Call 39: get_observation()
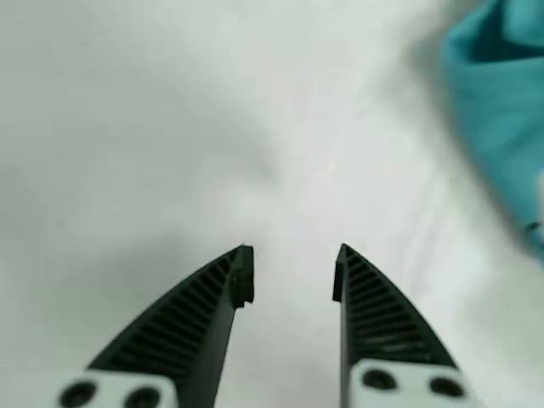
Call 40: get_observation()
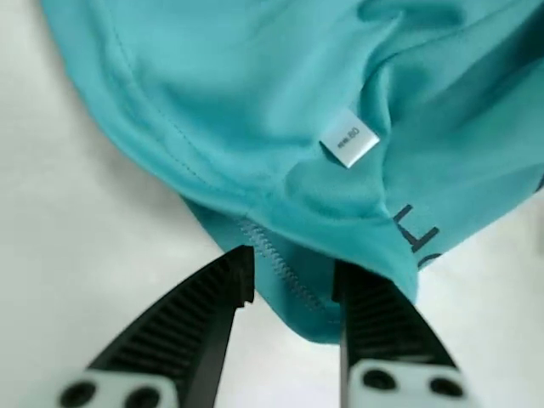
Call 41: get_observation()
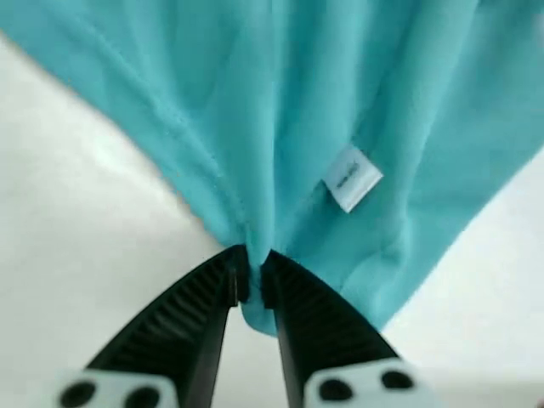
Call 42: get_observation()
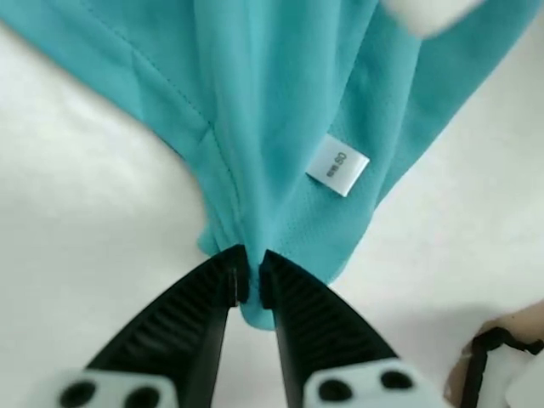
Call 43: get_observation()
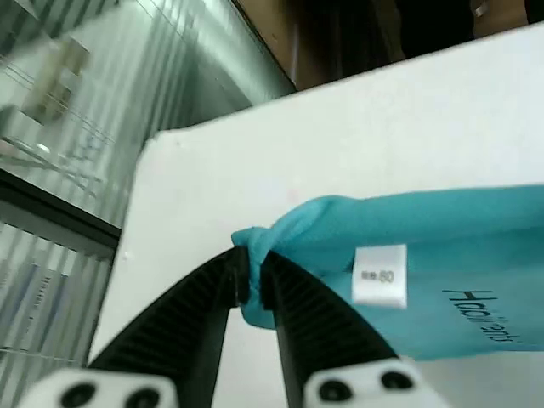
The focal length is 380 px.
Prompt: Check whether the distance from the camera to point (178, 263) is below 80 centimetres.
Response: Yes

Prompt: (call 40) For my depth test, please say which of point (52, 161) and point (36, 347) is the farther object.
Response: Point (36, 347)

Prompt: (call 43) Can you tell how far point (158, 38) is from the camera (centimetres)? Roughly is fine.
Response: Approximately 88 centimetres

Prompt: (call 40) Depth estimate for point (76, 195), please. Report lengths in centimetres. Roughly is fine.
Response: Approximately 15 centimetres

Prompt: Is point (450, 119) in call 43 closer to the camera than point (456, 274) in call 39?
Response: No

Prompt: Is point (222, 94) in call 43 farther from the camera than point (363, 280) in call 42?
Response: Yes

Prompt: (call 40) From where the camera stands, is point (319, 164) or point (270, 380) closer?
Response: Point (319, 164)

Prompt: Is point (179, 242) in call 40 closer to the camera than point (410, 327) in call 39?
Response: No

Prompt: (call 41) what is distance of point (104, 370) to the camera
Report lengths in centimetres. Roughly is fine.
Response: Approximately 8 centimetres

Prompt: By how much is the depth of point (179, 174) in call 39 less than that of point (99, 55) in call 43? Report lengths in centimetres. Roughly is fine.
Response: 59 centimetres

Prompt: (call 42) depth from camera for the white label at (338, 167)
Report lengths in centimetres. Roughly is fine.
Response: Approximately 14 centimetres

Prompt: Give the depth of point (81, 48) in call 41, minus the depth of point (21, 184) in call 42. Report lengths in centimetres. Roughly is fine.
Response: -3 centimetres

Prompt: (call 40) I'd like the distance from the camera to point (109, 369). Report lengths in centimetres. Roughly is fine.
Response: Approximately 8 centimetres

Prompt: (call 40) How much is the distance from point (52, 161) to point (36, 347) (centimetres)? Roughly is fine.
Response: Approximately 9 centimetres

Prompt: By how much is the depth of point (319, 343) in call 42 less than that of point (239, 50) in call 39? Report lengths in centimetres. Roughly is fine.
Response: 5 centimetres

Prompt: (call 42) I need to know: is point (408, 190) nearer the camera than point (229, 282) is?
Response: No

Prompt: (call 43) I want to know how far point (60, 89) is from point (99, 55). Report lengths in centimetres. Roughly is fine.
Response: Approximately 13 centimetres

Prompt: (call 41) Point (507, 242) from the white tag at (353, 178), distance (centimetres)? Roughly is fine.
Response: Approximately 6 centimetres

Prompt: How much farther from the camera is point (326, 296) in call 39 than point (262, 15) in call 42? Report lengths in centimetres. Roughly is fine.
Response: 4 centimetres

